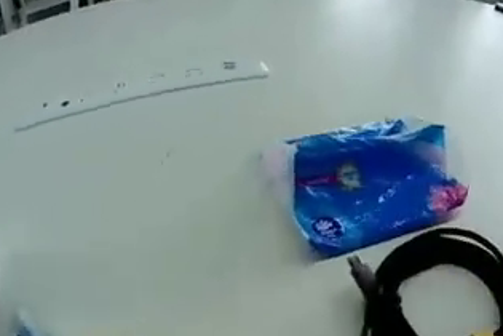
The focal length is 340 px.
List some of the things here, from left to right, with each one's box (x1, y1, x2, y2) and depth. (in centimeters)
- white power strip: [14, 61, 270, 133], 33.9 cm
- blue white plastic wrapper: [263, 118, 468, 256], 22.8 cm

